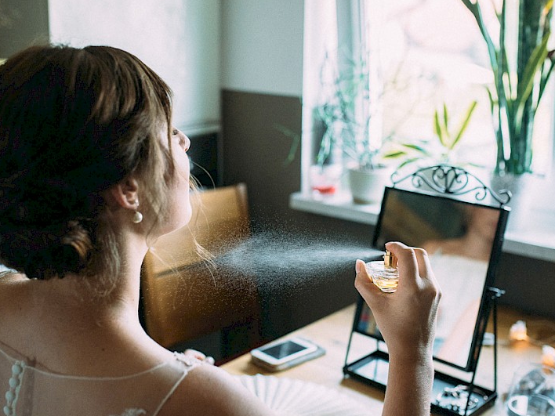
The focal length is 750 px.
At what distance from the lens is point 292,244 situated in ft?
7.70

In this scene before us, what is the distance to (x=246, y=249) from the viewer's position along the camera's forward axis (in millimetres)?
2584

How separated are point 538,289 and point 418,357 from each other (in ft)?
3.88

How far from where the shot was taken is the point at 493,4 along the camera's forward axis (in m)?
2.17

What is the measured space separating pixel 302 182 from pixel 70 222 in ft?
5.88

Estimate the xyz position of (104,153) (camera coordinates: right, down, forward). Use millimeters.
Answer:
(-224, -71, 966)

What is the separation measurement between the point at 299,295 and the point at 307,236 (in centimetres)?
24

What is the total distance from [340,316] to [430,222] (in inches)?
19.3

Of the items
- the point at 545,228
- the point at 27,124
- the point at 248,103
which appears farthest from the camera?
the point at 248,103

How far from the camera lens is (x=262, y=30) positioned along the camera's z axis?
8.96ft

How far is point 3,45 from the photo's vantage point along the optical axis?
2581 millimetres

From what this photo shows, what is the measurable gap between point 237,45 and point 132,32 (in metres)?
0.46

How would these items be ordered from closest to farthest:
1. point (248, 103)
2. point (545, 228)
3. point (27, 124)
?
point (27, 124) → point (545, 228) → point (248, 103)

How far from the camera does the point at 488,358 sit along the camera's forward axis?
188 cm

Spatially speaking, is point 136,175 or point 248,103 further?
point 248,103

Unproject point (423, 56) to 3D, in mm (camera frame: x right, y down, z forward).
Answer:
(513, -531, 2617)

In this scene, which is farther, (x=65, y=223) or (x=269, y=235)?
(x=269, y=235)

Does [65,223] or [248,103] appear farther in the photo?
[248,103]

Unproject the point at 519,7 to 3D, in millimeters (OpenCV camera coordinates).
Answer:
(674, -560, 2080)

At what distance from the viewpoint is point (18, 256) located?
1043mm

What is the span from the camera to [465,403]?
159cm

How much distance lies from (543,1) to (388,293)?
3.98 feet

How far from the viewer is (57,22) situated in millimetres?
2330
